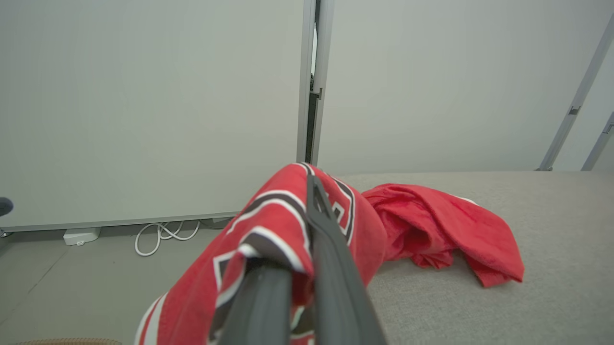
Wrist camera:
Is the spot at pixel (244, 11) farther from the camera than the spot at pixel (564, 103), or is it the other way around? That would be the spot at pixel (564, 103).
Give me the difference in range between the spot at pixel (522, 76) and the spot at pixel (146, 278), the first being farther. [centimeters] 13.2 cm more distance.
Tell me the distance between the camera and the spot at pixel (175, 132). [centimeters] It's about 65.8 cm away.
